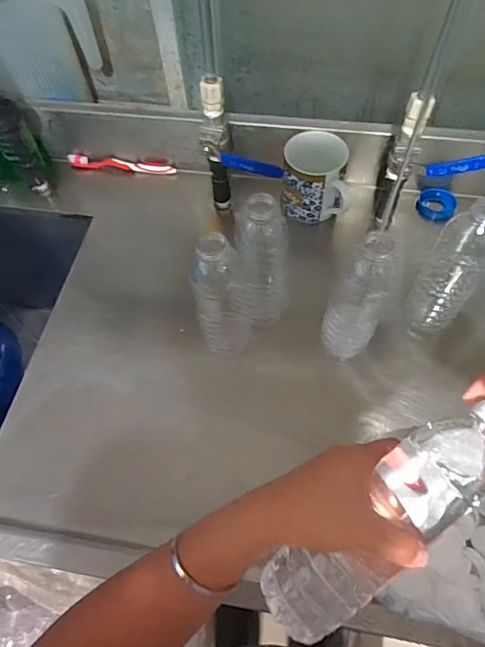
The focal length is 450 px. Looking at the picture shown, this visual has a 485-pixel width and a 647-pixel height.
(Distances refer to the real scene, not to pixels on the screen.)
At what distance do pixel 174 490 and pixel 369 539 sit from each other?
301 mm

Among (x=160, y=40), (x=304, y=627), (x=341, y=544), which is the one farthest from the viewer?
(x=160, y=40)

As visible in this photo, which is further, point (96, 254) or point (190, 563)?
point (96, 254)

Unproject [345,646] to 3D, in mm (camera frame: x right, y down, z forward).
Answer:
(265, 832, 1150)

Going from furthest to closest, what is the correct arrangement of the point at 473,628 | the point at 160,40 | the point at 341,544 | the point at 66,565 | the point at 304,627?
the point at 160,40
the point at 66,565
the point at 473,628
the point at 304,627
the point at 341,544

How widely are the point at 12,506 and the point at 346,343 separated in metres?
0.431

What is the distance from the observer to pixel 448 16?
626mm

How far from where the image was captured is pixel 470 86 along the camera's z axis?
2.208 feet

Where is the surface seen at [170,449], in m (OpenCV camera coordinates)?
(-0.087, 0.153, 0.543)

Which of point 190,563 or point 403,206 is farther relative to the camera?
point 403,206

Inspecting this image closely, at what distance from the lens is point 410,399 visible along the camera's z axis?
558mm

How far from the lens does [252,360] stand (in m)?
0.588

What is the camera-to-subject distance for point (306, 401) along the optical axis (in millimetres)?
593

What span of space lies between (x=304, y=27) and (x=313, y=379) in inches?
19.84

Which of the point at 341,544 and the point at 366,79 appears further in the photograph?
the point at 366,79

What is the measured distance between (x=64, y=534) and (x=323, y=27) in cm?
74.4

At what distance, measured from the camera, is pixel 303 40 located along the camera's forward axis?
656 millimetres

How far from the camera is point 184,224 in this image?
718 mm

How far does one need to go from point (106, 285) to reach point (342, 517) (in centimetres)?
48.1

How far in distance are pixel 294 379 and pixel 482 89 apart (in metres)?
0.524

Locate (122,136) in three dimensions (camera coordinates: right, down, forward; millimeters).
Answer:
(-199, -308, 736)

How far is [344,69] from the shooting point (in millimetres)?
676

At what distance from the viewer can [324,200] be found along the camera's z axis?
0.650m
